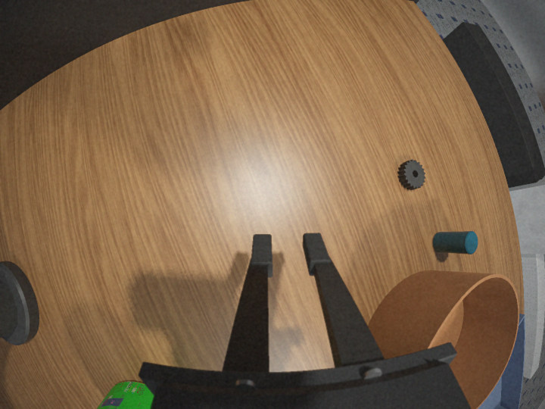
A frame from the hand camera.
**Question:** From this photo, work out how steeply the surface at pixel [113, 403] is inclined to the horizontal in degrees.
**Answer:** About 90°.

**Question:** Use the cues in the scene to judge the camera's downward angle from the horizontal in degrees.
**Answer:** About 80°.

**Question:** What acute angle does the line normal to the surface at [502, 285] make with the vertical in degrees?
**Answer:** About 88°.

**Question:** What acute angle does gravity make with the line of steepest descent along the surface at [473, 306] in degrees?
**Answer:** About 4°.

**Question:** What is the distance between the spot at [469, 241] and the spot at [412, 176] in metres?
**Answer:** About 0.085 m.

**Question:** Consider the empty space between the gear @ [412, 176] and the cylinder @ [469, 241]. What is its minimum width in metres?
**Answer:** About 0.055 m.

